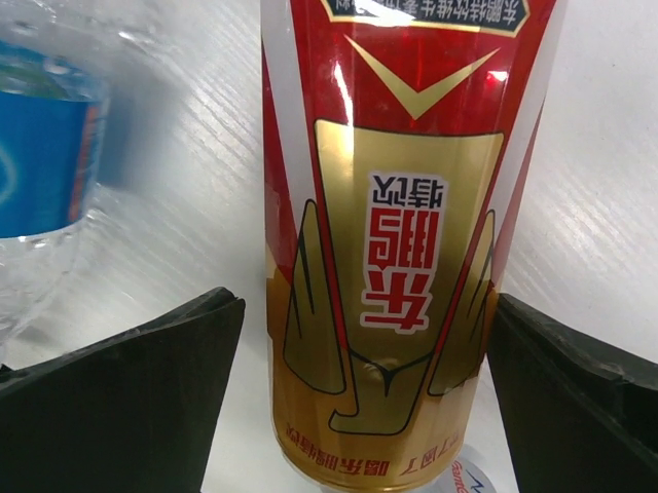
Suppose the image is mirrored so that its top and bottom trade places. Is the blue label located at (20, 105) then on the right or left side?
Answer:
Left.
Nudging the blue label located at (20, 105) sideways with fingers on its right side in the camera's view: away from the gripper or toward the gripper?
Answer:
Away from the gripper.
